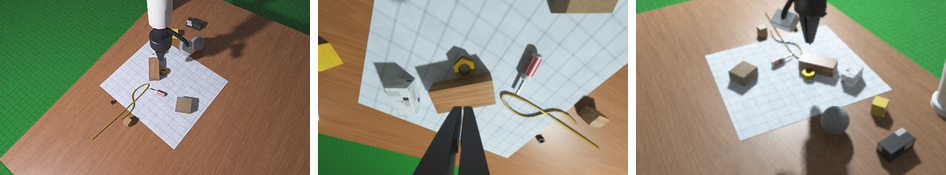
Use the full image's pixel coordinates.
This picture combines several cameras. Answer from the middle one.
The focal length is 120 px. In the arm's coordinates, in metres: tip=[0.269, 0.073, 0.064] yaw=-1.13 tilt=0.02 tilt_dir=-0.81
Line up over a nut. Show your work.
Nut: pixel (463, 73)
Where the gripper would land: (467, 70)
Offset right in the picture ≈ -0.006 m
Offset up in the picture ≈ -0.001 m
Picture right, in the arm's axes = (cos(yaw), sin(yaw)) = (cos(-1.13), sin(-1.13)) = (0.427, -0.904)
Picture up, in the arm's axes = (-sin(yaw), cos(yaw)) = (0.904, 0.427)
Move = offset right * picture right + offset up * picture up = -0.006 * (0.427, -0.904) + (-0.001) * (0.904, 0.427) = (-0.003, 0.005) m
Target = tip + move = (0.269, 0.073) + (-0.003, 0.005) = (0.266, 0.078) m
Length of the move = sqrt((-0.003)^2 + 0.005^2) = 0.006 m
Already lined up (within 0.02 m)? 0.006 < 0.02, so yes
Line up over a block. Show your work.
Block: pixel (463, 93)
Where the gripper would land: (467, 70)
Offset right in the picture ≈ -0.005 m
Offset up in the picture ≈ -0.025 m
Picture right, in the arm's axes = (cos(yaw), sin(yaw)) = (cos(-1.13), sin(-1.13)) = (0.427, -0.904)
Picture up, in the arm's axes = (-sin(yaw), cos(yaw)) = (0.904, 0.427)
Move = offset right * picture right + offset up * picture up = -0.005 * (0.427, -0.904) + (-0.025) * (0.904, 0.427) = (-0.025, -0.006) m
Target = tip + move = (0.269, 0.073) + (-0.025, -0.006) = (0.244, 0.067) m
Length of the move = sqrt((-0.025)^2 + (-0.006)^2) = 0.026 m
Already lined up (within 0.02 m)? 0.026 >= 0.02, so no
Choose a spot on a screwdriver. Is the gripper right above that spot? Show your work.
Screwdriver: pixel (529, 69)
Where the gripper would land: (467, 70)
Offset right in the picture ≈ 0.101 m
Offset up in the picture ≈ 0.009 m
Picture right, in the arm's axes = (cos(yaw), sin(yaw)) = (cos(-1.13), sin(-1.13)) = (0.427, -0.904)
Picture up, in the arm's axes = (-sin(yaw), cos(yaw)) = (0.904, 0.427)
Move = offset right * picture right + offset up * picture up = 0.101 * (0.427, -0.904) + 0.009 * (0.904, 0.427) = (0.051, -0.087) m
Target = tip + move = (0.269, 0.073) + (0.051, -0.087) = (0.320, -0.014) m
Length of the move = sqrt(0.051^2 + (-0.087)^2) = 0.101 m
Lined up (within 0.02 m)? 0.101 >= 0.02, so no
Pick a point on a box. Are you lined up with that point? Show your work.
Box: pixel (404, 97)
Where the gripper would land: (467, 70)
Offset right in the picture ≈ -0.102 m
Offset up in the picture ≈ -0.034 m
Picture right, in the arm's axes = (cos(yaw), sin(yaw)) = (cos(-1.13), sin(-1.13)) = (0.427, -0.904)
Picture up, in the arm's axes = (-sin(yaw), cos(yaw)) = (0.904, 0.427)
Move = offset right * picture right + offset up * picture up = -0.102 * (0.427, -0.904) + (-0.034) * (0.904, 0.427) = (-0.074, 0.078) m
Target = tip + move = (0.269, 0.073) + (-0.074, 0.078) = (0.195, 0.151) m
Length of the move = sqrt((-0.074)^2 + 0.078^2) = 0.108 m
Lined up (within 0.02 m)? 0.108 >= 0.02, so no
